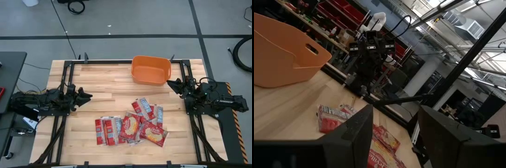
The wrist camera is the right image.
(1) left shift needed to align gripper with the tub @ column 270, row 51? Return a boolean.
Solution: true
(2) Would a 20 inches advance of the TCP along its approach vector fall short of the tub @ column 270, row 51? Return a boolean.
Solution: false
